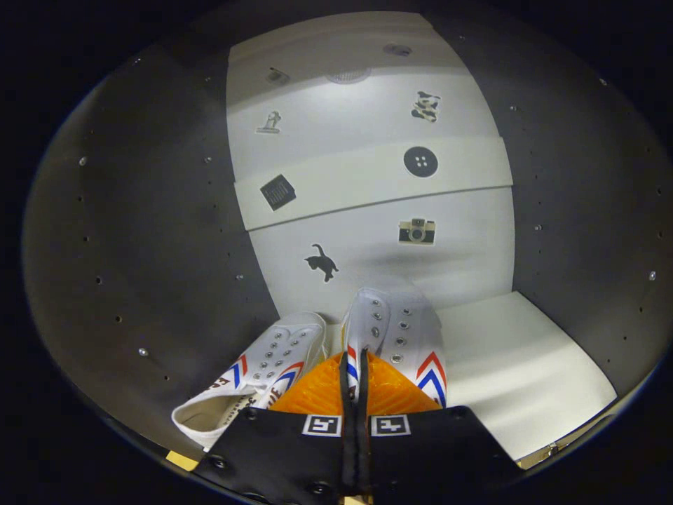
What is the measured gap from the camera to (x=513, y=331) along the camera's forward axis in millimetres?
173

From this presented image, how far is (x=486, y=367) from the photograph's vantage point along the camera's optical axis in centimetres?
14.5

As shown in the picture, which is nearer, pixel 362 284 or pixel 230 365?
pixel 230 365

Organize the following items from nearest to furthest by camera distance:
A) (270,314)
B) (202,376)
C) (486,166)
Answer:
(202,376)
(486,166)
(270,314)

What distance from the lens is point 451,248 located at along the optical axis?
0.24 m

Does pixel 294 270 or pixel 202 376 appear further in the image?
pixel 294 270

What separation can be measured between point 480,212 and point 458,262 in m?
0.07

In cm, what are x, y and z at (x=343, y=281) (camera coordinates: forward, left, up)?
(27.9, -0.8, -4.1)

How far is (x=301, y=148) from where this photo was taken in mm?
246

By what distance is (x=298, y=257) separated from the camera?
28.0 centimetres

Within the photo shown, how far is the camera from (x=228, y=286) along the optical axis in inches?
8.80

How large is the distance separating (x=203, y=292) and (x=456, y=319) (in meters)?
0.27

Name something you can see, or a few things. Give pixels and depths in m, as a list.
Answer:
- white back panel (366, 231): 0.257 m
- white bottom shelf (521, 365): 0.128 m
- horizontal strip (352, 186): 0.247 m

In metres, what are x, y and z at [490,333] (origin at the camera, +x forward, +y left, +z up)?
(0.186, -0.159, -0.097)

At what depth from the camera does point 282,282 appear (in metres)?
0.29

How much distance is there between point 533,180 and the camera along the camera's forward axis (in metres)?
0.17

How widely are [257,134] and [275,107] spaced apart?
49 mm

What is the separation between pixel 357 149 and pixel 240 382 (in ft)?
0.94
